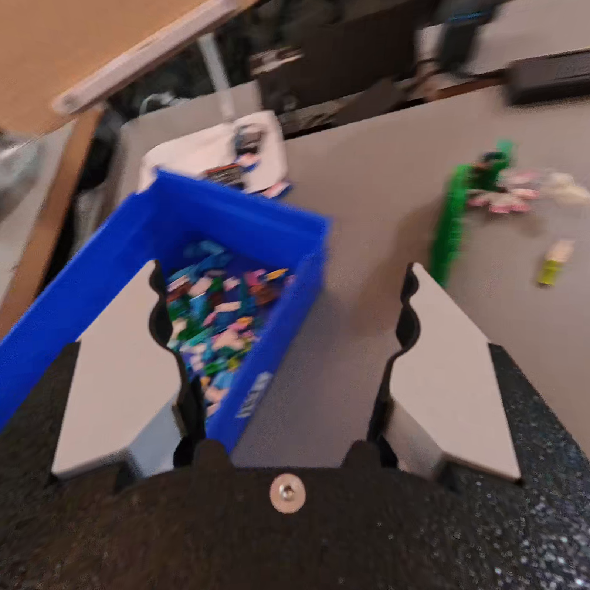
### Need the farther of pixel (47, 86) and pixel (345, 35) from the camera.
Pixel (345, 35).

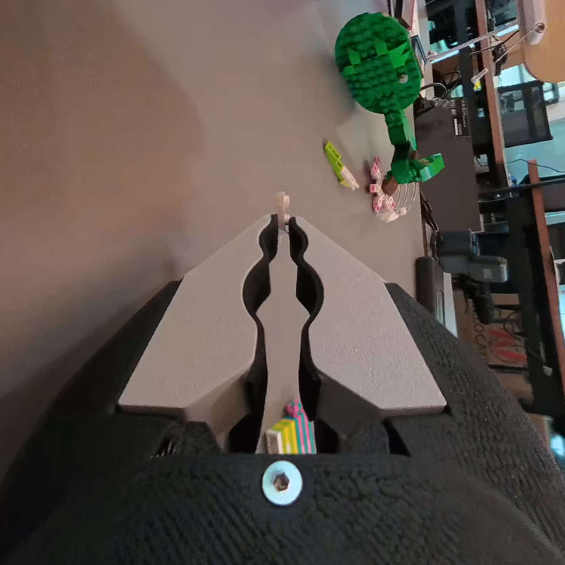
### Need the farther of pixel (547, 123) and pixel (227, 216) from the camera.
Pixel (547, 123).

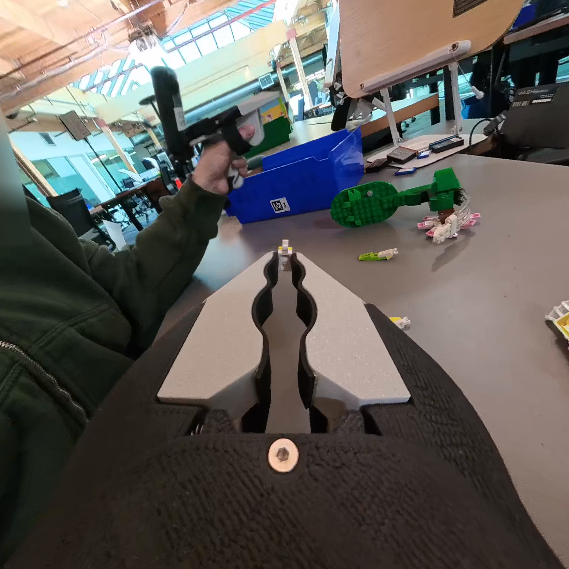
### Need the farther of pixel (269, 500) and pixel (336, 418) from the camera.
Pixel (336, 418).

